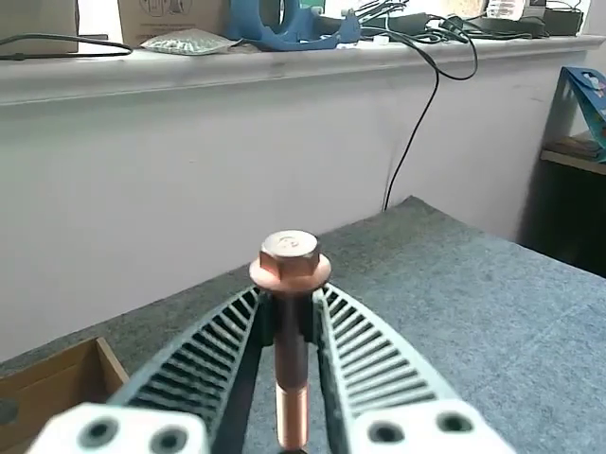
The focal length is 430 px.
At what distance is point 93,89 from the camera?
34.7 cm

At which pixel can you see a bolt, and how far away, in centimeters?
(289, 364), 11.1 centimeters

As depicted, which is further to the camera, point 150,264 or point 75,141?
point 150,264

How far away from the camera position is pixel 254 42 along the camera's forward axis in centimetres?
42.7

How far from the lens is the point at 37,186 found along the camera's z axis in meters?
0.370

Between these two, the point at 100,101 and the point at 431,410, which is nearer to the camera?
the point at 431,410

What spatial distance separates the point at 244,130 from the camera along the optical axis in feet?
1.562

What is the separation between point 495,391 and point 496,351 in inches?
2.18

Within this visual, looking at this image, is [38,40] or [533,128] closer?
[38,40]

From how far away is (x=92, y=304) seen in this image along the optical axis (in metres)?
0.446

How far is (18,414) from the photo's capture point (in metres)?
0.323

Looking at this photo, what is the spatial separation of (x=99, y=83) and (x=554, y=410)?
471mm

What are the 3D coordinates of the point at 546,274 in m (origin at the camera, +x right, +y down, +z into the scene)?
(0.318, 0.063, 0.559)

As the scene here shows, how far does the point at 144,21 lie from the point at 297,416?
39.1cm

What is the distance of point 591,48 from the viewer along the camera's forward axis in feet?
2.935

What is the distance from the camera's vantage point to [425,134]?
0.682m

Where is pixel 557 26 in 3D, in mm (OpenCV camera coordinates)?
(480, -378, 803)

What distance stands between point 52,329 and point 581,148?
1.088 metres
